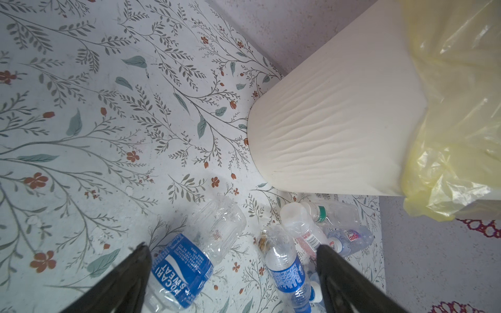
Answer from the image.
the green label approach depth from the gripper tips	8.8in
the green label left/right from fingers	7.7in to the right
